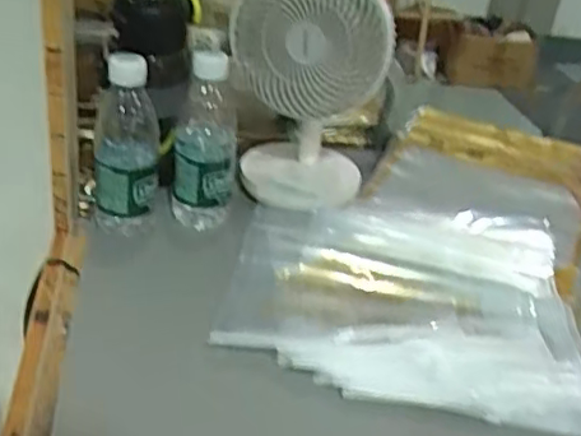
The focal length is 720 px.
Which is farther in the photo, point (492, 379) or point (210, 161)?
point (210, 161)

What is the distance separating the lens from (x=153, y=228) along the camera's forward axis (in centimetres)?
74.6

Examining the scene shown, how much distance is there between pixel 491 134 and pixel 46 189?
0.564m

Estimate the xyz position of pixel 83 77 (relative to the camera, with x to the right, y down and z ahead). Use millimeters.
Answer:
(-251, -171, 872)

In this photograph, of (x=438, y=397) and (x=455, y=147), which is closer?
(x=438, y=397)

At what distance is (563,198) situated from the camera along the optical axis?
83.3 cm

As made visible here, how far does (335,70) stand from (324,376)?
1.044 ft

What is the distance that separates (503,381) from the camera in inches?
21.48

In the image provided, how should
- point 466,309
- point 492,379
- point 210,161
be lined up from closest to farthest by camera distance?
point 492,379 < point 466,309 < point 210,161

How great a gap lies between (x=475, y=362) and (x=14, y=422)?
336 millimetres

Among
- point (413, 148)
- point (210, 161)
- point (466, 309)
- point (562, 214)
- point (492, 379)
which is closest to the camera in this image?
point (492, 379)

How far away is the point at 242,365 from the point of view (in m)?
0.578

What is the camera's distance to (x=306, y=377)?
56.7cm

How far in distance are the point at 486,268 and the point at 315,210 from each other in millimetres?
179

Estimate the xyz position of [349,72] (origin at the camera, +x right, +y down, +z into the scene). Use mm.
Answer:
(60, -148, 729)

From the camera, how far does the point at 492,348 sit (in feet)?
1.792

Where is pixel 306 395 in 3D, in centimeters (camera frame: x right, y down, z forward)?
(1.2, 13.8, 56.3)

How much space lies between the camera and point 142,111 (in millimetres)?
683

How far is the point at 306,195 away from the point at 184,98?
16.0 centimetres

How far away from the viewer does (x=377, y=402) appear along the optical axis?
1.809 ft

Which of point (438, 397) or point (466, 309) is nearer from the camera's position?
point (438, 397)

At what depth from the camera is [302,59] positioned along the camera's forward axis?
732mm

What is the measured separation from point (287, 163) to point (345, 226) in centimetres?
15.4
